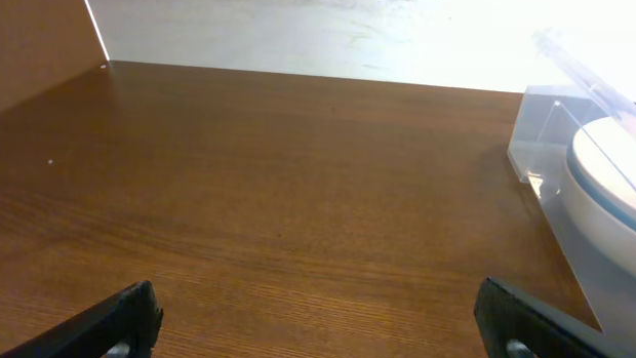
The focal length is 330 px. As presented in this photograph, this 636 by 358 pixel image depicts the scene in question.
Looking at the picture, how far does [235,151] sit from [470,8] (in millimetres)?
401

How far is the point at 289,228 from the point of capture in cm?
30.4

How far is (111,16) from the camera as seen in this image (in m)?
0.600

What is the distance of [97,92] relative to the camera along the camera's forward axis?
0.536 m

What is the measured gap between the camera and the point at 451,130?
17.40 inches

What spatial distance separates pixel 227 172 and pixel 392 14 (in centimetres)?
35.8

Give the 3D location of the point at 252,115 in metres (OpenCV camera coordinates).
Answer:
(-0.092, -0.090, 0.475)

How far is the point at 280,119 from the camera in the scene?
0.467 metres

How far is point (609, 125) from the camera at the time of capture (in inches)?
11.79

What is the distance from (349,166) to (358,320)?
0.604ft

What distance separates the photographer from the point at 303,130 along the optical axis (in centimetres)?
44.1

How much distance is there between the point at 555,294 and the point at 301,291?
194mm

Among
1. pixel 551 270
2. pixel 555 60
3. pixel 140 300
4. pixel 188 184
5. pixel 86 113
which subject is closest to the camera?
pixel 140 300

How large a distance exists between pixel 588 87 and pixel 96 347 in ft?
1.032

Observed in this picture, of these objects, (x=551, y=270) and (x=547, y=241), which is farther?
(x=547, y=241)

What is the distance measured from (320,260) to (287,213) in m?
0.062

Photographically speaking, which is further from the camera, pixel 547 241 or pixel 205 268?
pixel 547 241

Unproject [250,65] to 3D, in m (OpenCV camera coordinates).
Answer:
(-0.122, -0.207, 0.605)

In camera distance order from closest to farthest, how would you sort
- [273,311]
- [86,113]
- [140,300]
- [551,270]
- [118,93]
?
[140,300]
[273,311]
[551,270]
[86,113]
[118,93]

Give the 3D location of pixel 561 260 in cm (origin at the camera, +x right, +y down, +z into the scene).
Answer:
(20.6, 6.8, 27.6)

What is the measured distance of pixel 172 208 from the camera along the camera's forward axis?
32.3 cm

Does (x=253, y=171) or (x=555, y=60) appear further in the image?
(x=253, y=171)

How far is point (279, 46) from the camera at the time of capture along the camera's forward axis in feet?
1.888
